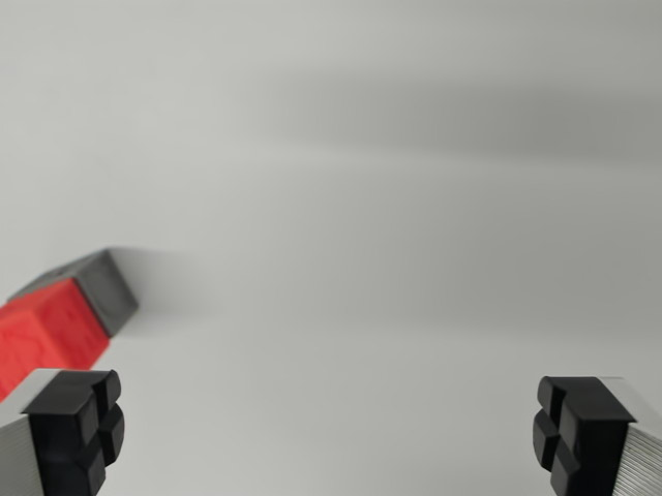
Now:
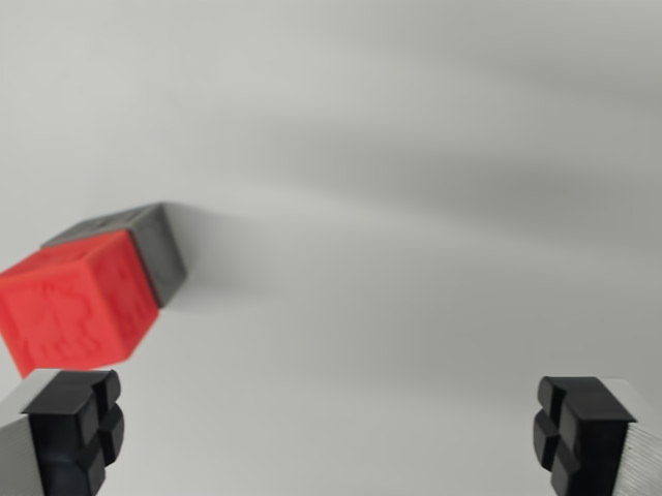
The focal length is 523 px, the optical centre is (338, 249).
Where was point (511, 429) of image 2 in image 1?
[441, 404]
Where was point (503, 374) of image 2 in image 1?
[425, 357]
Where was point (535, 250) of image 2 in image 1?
[431, 248]
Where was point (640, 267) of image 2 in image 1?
[526, 250]
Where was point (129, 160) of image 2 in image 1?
[76, 217]
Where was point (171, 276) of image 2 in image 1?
[121, 309]
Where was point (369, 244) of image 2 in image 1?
[289, 260]
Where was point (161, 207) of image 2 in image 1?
[107, 252]
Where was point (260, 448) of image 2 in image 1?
[227, 446]
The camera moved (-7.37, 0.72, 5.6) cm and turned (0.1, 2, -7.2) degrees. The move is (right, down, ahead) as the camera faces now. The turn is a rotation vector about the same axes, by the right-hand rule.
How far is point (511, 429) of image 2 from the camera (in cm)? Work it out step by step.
Match in image 1: (441, 404)
Lens distortion: small
Corrected for the turn = (441, 404) rotated by (-0.1, -2, 7.2) degrees = (402, 415)
Parallax in x = 402 − 511 = -109 px
Pixels from centre = 402 − 338 = 64 px
Depth = (focal length × move right − pixels from centre × move ahead) / parallax = (523 × (-7.37) − 64 × 5.6) / (-109) = (-3854.51 − 358.4) / (-109) = -4212.91 / (-109) = 38.7 cm
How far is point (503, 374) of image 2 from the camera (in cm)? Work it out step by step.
Match in image 1: (425, 357)
Lens distortion: small
Corrected for the turn = (425, 357) rotated by (-0.1, -2, 7.2) degrees = (392, 366)
Parallax in x = 392 − 503 = -111 px
Pixels from centre = 392 − 338 = 54 px
Depth = (focal length × move right − pixels from centre × move ahead) / parallax = (523 × (-7.37) − 54 × 5.6) / (-111) = (-3854.51 − 302.4) / (-111) = -4156.91 / (-111) = 37.4 cm
